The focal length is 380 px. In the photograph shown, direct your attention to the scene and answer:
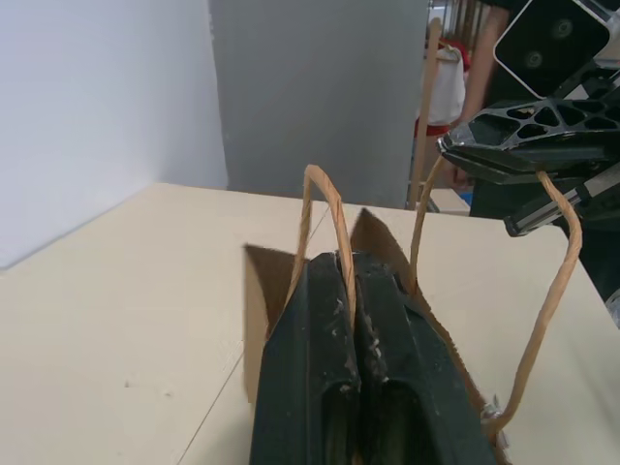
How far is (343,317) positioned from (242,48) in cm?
95.9

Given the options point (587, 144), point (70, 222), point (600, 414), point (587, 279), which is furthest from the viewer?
point (70, 222)

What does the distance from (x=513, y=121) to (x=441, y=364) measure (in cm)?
10.6

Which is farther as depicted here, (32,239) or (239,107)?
(239,107)

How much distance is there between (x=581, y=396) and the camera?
0.35 metres

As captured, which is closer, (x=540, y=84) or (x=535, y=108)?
(x=535, y=108)

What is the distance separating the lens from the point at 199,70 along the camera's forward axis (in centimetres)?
87.4

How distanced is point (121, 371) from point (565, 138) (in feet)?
1.36

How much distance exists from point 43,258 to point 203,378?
1.271 feet

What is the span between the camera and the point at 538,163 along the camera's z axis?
0.415ft

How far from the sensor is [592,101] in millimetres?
140

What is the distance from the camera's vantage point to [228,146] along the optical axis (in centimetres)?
101.1

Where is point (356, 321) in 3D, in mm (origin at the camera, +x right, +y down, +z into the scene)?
(8, 15, 66)

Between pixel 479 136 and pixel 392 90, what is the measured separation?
84.6 centimetres

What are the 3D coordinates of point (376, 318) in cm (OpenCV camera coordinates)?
(1.1, 1.4, 6.4)

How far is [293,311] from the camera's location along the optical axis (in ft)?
0.22

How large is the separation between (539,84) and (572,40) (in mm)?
20

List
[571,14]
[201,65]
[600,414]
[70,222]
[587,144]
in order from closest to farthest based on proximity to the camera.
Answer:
[587,144] < [571,14] < [600,414] < [70,222] < [201,65]

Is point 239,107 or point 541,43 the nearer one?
point 541,43

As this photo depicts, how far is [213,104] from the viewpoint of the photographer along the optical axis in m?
0.94

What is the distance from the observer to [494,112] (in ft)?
0.43

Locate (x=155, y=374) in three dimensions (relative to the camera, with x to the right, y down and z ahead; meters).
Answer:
(-0.154, 0.141, 0.378)

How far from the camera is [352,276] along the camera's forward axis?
0.07 meters
